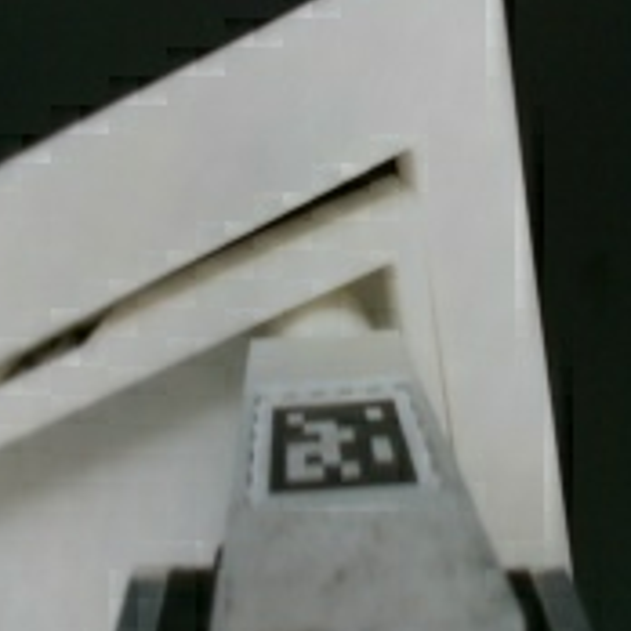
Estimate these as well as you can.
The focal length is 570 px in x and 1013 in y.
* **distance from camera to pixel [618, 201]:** 14.1 centimeters
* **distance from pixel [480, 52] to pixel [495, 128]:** 0.9 centimeters
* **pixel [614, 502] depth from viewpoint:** 15.1 centimeters
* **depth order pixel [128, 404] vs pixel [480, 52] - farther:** pixel [128, 404]
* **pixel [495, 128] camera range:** 11.2 centimeters
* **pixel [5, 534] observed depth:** 14.6 centimeters
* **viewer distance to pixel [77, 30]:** 13.4 centimeters
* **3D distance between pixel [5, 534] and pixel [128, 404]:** 3.7 centimeters
